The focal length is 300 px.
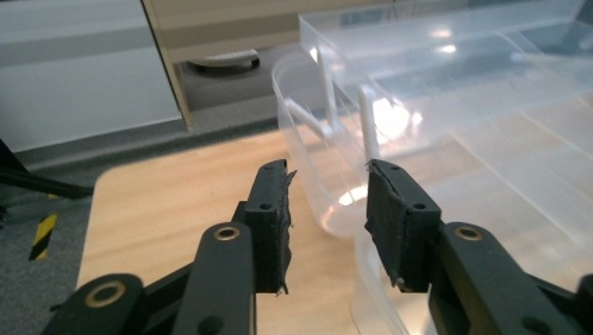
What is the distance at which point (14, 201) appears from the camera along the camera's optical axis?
1131mm

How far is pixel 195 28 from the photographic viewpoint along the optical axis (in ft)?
3.926

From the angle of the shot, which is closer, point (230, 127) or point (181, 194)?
point (181, 194)

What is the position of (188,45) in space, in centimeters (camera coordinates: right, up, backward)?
(-44.3, 49.5, -122.9)

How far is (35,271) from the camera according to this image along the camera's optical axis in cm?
93.7

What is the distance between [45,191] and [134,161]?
322 millimetres

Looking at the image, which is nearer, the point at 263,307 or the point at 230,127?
the point at 263,307

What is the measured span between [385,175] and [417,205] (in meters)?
0.019

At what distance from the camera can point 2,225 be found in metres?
1.062

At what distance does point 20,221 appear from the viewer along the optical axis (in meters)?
1.072

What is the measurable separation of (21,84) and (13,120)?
173 mm

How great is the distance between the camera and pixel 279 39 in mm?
1331

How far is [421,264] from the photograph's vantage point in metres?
0.077

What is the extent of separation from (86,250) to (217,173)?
16.4 cm

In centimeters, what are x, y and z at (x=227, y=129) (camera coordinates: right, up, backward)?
(-33.1, 17.9, -143.9)

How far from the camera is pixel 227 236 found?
69 millimetres

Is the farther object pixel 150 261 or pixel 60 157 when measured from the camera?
pixel 60 157
